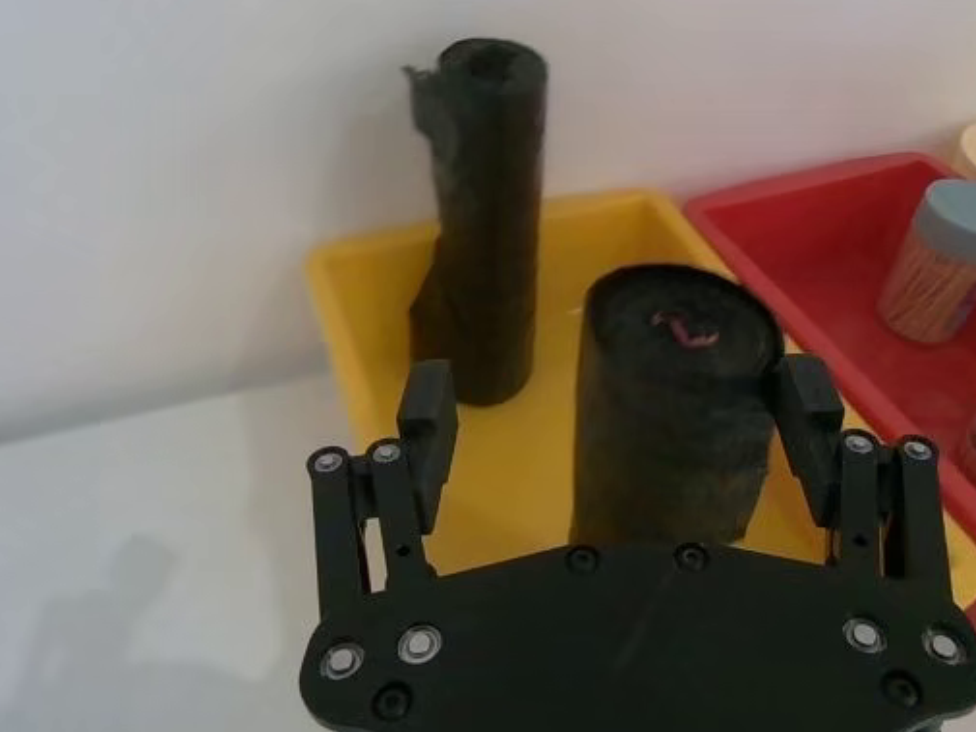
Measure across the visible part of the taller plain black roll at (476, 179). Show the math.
True span: about 16.4 cm
Edge pixels: (476, 39), (476, 404)
Span in pixels = 404 - 39 = 365 px
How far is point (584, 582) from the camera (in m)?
0.113
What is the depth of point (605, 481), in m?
0.189
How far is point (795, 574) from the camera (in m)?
0.113
